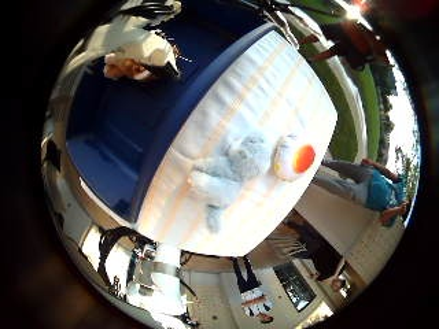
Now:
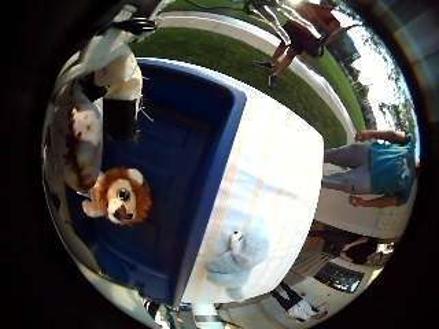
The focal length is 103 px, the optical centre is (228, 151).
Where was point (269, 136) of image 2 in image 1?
[291, 76]
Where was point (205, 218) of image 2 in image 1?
[233, 52]
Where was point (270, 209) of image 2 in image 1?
[276, 138]
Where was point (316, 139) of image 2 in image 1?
[331, 111]
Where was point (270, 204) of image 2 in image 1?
[277, 134]
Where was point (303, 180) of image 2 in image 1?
[311, 135]
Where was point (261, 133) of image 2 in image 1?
[284, 70]
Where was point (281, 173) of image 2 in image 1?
[294, 112]
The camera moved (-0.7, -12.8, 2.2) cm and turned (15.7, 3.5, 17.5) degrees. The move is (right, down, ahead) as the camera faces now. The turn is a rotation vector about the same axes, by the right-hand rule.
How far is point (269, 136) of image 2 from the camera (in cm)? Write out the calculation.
Same point in image 1: (291, 76)
Lens distortion: too large to triangulate
Depth ≈ 22.7 cm
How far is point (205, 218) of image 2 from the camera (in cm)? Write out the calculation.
Same point in image 1: (233, 52)
Lens distortion: too large to triangulate
Depth ≈ 7.7 cm
